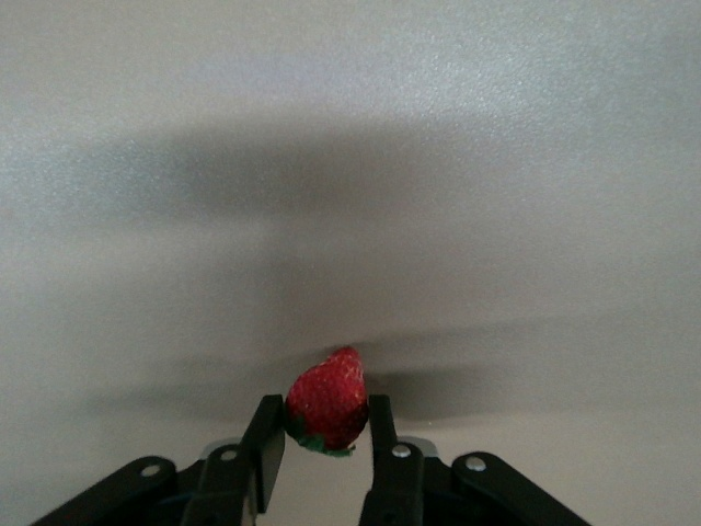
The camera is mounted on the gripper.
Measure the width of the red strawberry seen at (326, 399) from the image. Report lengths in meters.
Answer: Roughly 0.028 meters.
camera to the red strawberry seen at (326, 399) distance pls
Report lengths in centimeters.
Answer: Its depth is about 14.4 centimeters.
